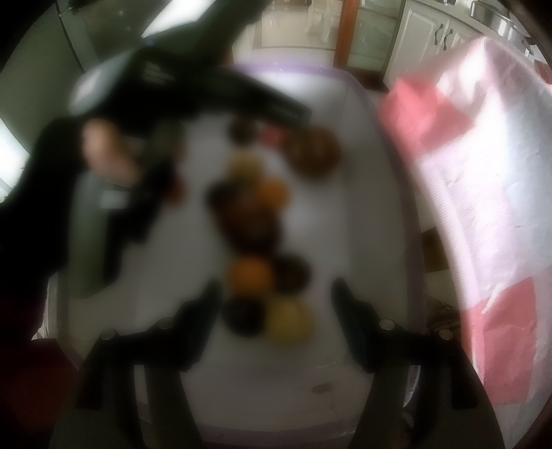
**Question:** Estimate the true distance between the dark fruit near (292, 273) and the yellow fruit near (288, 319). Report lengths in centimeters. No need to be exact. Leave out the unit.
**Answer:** 4

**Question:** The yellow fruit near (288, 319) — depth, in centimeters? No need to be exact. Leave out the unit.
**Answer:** 17

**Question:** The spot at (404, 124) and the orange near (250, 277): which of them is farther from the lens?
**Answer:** orange near (250, 277)

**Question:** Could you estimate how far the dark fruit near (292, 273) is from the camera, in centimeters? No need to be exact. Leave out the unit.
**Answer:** 20

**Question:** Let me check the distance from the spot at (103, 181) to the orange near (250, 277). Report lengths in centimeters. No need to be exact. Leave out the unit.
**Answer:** 14

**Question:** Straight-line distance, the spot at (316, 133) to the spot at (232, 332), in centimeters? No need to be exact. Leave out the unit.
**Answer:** 22

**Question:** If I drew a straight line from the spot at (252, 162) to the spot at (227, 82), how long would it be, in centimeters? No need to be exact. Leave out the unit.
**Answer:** 15

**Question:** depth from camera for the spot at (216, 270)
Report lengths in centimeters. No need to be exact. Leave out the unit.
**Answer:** 22

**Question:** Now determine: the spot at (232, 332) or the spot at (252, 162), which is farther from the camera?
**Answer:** spot at (252, 162)

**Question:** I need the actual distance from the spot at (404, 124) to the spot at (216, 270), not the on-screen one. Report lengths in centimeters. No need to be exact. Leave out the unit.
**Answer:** 21

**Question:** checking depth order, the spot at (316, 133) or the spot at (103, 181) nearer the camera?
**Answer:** spot at (103, 181)

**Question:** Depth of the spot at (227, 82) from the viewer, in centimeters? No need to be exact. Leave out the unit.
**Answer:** 9

